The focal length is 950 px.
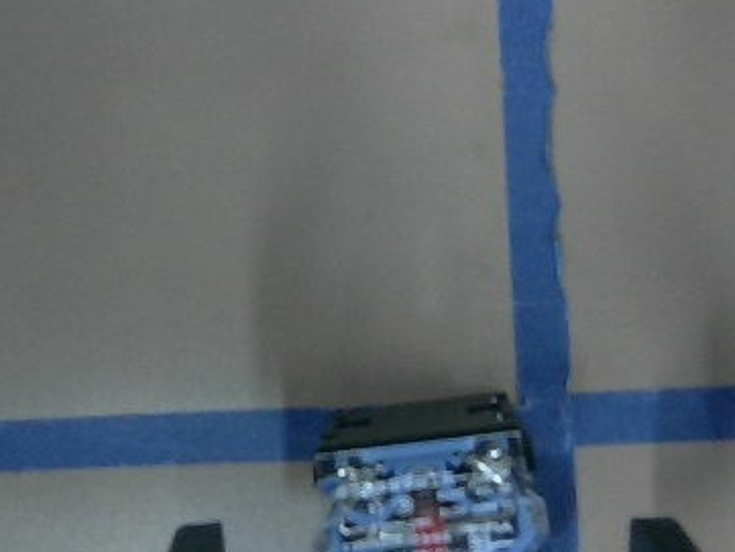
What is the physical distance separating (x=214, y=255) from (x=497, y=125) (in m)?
0.057

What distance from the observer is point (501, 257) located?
172 millimetres

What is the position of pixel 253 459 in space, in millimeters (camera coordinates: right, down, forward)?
(-21, 34, 179)

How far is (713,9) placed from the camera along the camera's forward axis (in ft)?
0.542

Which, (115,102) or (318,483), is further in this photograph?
(115,102)

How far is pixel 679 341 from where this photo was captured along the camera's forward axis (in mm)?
172

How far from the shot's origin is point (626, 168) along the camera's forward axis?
169mm

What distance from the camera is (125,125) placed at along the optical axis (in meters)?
0.173

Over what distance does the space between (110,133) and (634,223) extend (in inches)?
3.82

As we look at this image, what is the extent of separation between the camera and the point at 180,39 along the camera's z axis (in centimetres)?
17.1

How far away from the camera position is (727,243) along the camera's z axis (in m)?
0.169

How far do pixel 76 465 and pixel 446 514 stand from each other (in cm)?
7.5

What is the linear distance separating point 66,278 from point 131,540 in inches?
2.02

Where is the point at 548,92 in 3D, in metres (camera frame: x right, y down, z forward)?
(0.032, -0.033, 0.168)

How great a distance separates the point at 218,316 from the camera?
0.176m

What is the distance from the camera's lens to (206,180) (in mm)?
174

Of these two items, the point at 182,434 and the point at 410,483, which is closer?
the point at 410,483

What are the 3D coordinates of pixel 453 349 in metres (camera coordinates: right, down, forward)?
(0.016, 0.013, 0.174)

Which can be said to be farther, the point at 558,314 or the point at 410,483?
the point at 558,314

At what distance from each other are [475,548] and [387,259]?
2.08 inches

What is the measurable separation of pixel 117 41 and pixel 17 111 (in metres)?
0.023
